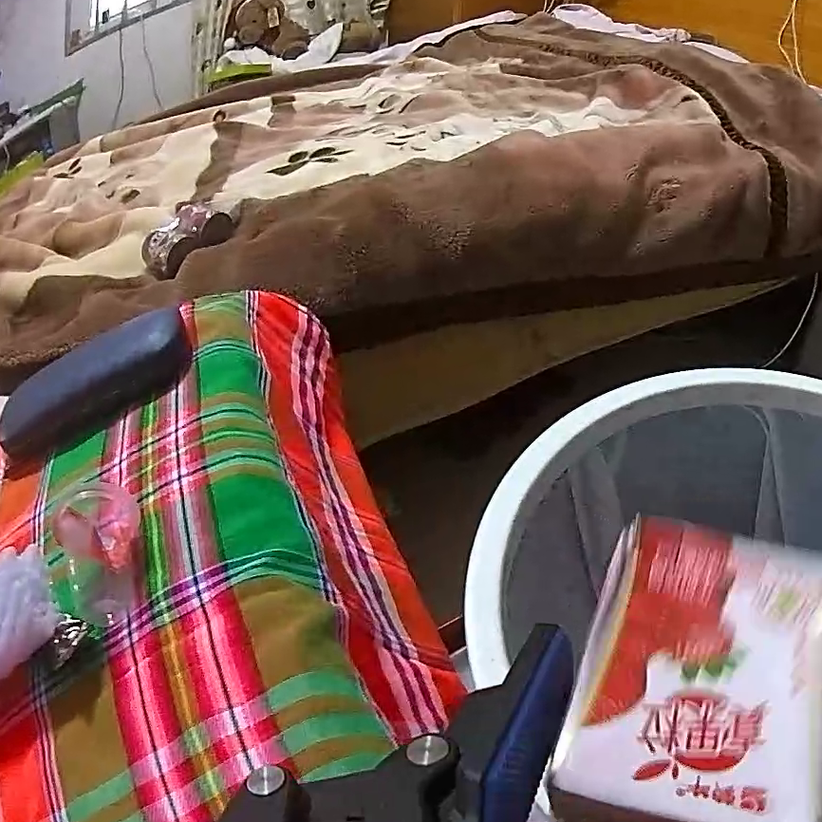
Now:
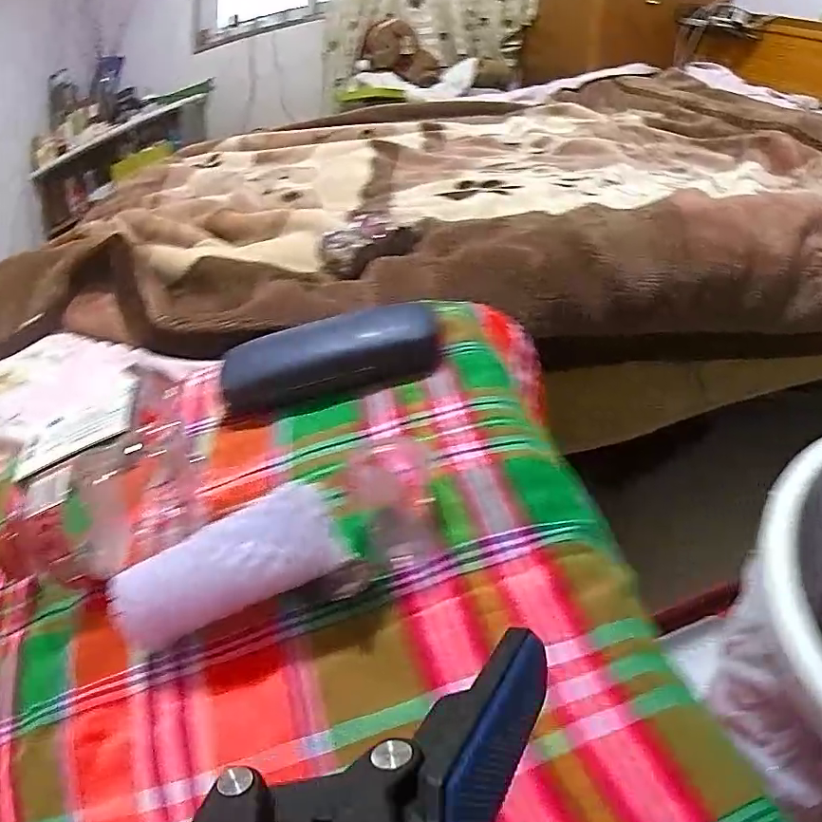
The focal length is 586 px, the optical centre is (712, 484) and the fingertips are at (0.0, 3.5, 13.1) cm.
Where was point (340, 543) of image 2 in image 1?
[53, 607]
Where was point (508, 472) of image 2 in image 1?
[212, 497]
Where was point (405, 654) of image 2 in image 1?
[117, 722]
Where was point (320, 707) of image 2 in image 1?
[59, 783]
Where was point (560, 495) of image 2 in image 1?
[265, 518]
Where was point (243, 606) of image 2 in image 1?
out of view
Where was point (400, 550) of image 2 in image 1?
[108, 604]
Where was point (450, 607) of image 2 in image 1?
[148, 667]
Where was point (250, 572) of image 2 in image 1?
out of view
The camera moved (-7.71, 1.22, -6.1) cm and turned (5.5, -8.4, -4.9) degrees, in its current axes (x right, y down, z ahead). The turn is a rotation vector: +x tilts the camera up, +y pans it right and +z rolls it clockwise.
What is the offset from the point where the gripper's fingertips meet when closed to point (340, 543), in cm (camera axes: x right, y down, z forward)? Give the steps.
In image 1: (53, 607)
Lens distortion: too large to triangulate
Depth ≈ 18.3 cm
Right of the camera ≈ -13.7 cm
Down from the camera ≈ 2.2 cm
Offset = (right, down, depth) − fingertips = (-13.7, 2.2, 18.3) − (0.0, 3.5, 13.1) = (-13.7, -1.3, 5.2) cm
Would the fingertips close on that exact spot? no
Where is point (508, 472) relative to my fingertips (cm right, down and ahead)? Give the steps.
In image 1: (212, 497)
Lens distortion: too large to triangulate
Depth ≈ 25.4 cm
Right of the camera ≈ -9.3 cm
Down from the camera ≈ -0.6 cm
Offset = (right, down, depth) − fingertips = (-9.3, -0.6, 25.4) − (0.0, 3.5, 13.1) = (-9.3, -4.1, 12.3) cm
Would the fingertips close on that exact spot? no
